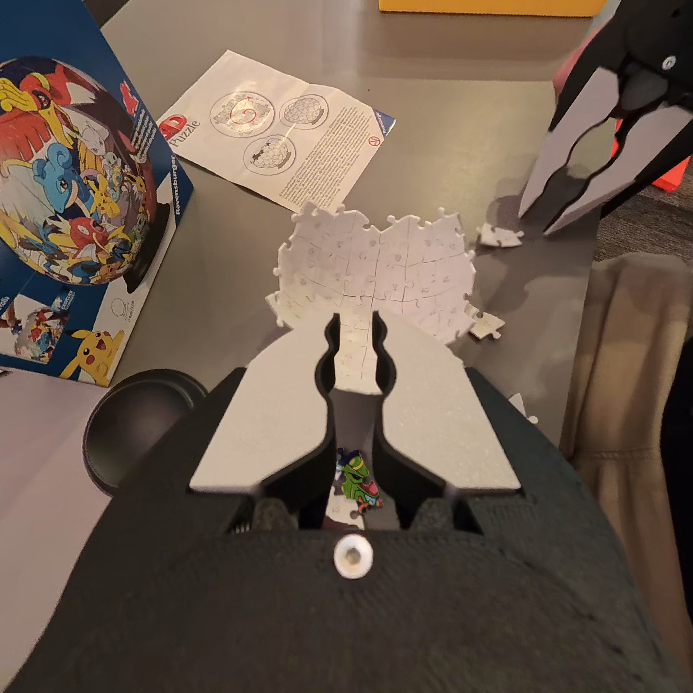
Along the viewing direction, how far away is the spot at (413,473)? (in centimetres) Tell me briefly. The camera depth at the spot at (413,473) is 6.6 centimeters.
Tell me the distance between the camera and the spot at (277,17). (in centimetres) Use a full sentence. The z-distance from the camera to the spot at (277,17) is 36.3 centimeters.
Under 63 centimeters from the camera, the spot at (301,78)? Yes
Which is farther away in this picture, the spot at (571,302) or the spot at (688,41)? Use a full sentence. Looking at the spot at (571,302) and the spot at (688,41), the one further back is the spot at (571,302).
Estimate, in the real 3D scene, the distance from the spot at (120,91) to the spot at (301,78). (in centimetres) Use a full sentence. The segment joining the spot at (120,91) and the spot at (301,78) has a length of 20.9 centimeters.
